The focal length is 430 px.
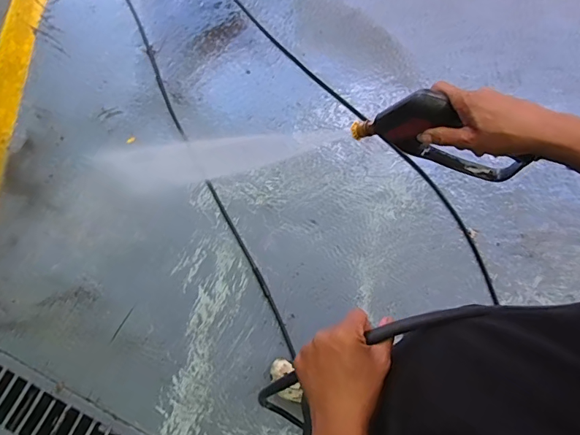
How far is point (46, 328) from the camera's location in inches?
56.58

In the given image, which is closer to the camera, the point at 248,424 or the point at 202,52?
the point at 248,424

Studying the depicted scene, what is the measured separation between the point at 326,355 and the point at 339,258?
1087 millimetres

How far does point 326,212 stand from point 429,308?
0.489 meters

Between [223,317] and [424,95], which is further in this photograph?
[223,317]

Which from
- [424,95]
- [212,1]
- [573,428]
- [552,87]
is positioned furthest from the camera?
[212,1]

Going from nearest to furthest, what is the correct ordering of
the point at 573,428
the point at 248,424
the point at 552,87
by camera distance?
the point at 573,428, the point at 248,424, the point at 552,87

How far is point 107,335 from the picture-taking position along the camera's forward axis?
1.433 metres

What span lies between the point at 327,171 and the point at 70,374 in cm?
113.1

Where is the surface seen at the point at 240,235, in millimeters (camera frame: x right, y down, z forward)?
(-178, 65, 1538)

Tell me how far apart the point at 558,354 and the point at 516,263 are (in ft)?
4.442

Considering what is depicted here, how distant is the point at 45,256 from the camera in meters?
1.501

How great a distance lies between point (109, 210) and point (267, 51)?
0.917m

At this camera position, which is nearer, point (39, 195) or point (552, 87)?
point (39, 195)

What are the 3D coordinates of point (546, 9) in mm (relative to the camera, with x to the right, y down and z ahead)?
(1092, -887, 1812)

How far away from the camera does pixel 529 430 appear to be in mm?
256

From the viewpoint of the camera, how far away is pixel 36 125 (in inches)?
65.28

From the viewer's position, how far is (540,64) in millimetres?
1744

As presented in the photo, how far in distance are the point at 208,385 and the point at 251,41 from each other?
1.374 meters

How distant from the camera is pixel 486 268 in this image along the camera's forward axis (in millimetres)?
1491

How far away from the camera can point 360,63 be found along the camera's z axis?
179.2cm

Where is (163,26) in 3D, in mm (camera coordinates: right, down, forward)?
(-549, -832, 1854)

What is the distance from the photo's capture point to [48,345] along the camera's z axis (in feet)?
4.664
